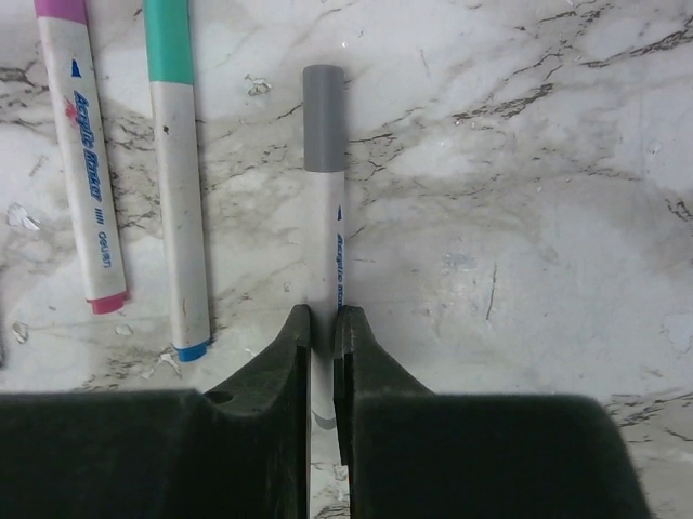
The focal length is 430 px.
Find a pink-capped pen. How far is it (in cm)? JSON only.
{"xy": [85, 162], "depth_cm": 13.4}
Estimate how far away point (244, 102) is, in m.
0.14
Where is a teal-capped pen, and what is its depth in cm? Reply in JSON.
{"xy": [179, 205], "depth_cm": 13.5}
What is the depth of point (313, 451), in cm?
8.9
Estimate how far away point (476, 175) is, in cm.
13.7
